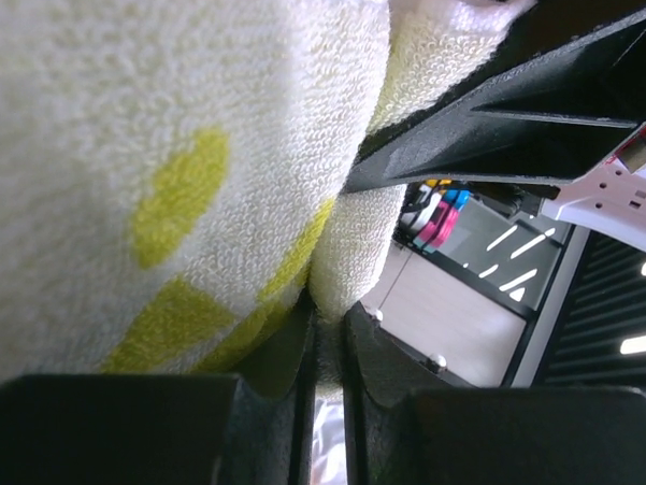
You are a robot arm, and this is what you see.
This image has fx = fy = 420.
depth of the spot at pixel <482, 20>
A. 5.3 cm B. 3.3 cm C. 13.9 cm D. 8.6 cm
D
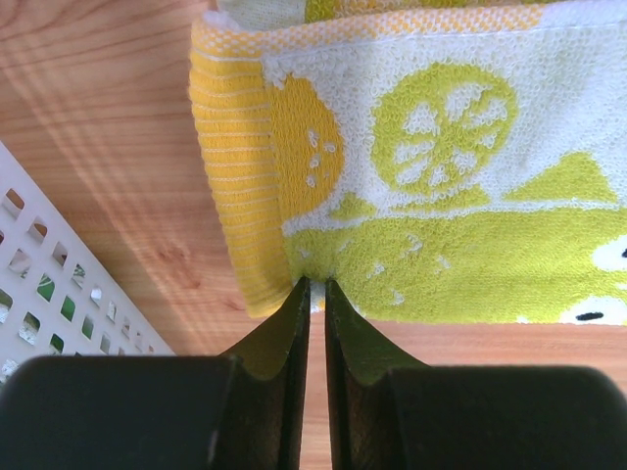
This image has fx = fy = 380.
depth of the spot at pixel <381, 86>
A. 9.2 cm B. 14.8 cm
A
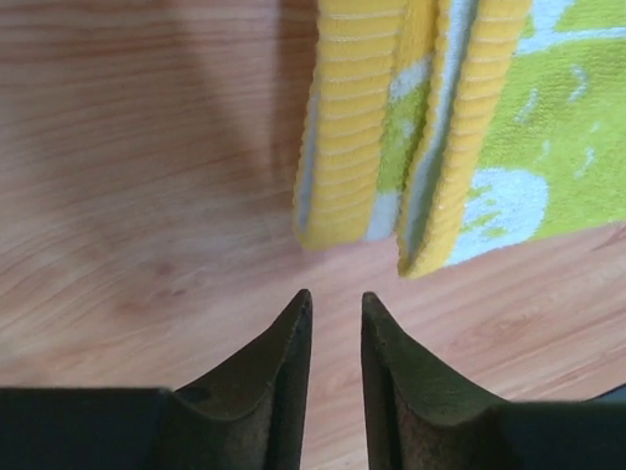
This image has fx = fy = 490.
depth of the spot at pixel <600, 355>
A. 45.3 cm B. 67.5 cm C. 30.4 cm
C
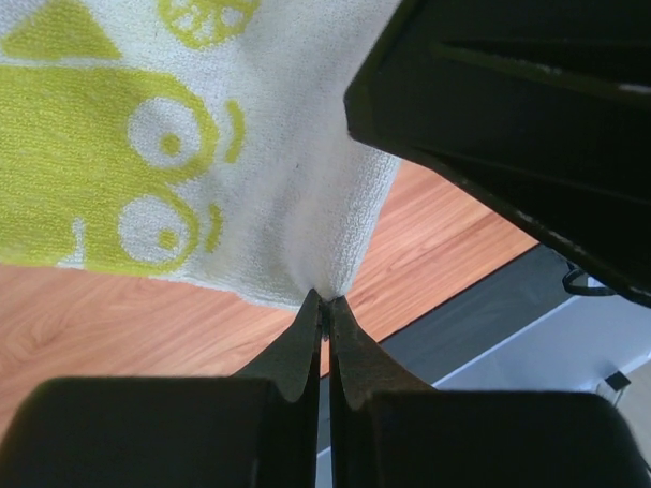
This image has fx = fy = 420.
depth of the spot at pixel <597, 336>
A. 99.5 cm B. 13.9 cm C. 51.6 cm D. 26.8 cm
C
